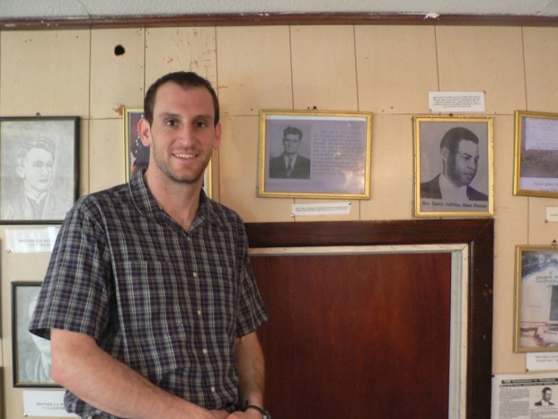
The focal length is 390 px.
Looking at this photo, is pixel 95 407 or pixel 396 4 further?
pixel 396 4

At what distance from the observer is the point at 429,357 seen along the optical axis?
1.45 metres

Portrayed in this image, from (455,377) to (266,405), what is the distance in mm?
707

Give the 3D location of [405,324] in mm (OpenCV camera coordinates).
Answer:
(473, 427, 1451)

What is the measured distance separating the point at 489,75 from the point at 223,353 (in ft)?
4.42

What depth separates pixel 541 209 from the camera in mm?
1463

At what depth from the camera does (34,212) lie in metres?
1.40

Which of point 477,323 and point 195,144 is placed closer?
point 195,144

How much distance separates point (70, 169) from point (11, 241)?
13.3 inches

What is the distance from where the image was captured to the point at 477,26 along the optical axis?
146cm

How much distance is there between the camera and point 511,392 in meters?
1.45

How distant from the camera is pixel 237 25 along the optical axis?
55.7 inches

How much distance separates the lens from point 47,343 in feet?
4.57

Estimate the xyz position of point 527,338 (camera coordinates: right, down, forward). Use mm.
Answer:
(929, 481, 1450)

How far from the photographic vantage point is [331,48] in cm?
142

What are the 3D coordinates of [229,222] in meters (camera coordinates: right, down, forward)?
(-0.16, 0.04, 1.23)

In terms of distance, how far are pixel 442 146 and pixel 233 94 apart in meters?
0.79

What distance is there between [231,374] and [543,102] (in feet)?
4.81

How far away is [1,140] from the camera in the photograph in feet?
4.60

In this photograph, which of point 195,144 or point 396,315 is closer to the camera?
point 195,144

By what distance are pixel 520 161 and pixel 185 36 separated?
4.31ft
